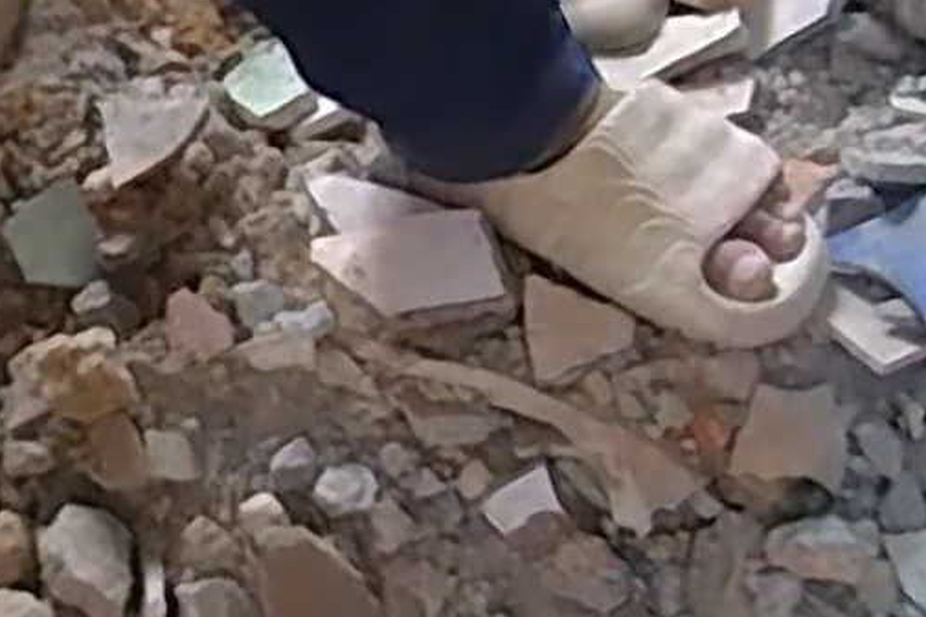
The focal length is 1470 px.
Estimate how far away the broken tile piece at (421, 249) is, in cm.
78.0
